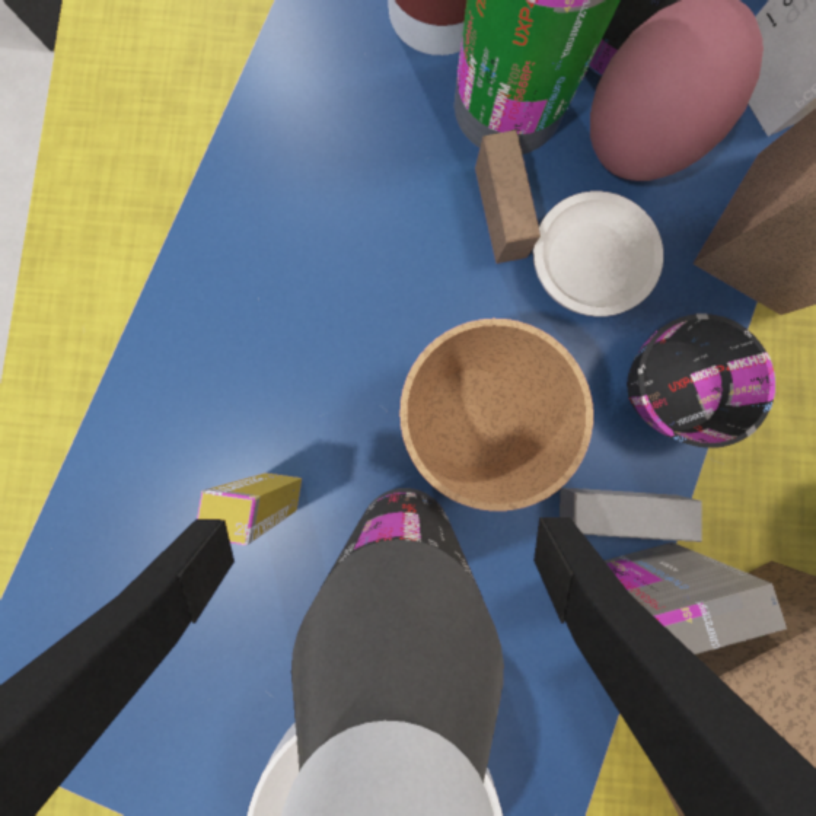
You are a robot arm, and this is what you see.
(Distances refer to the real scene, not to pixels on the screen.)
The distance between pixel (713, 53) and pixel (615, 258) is 0.08m.
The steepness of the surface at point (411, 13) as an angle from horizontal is 89°.
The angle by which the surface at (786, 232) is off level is 90°.
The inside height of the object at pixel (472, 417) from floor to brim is 0.05m.
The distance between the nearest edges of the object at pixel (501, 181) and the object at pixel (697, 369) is 0.08m.
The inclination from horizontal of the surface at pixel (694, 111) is 51°.
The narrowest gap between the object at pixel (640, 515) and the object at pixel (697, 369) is 0.03m.
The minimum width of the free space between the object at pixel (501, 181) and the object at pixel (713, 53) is 0.04m.
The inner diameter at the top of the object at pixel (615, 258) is 0.06m.
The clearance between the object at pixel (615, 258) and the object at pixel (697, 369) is 0.02m.
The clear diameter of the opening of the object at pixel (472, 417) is 0.07m.
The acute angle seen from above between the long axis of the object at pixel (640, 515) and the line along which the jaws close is 4°.
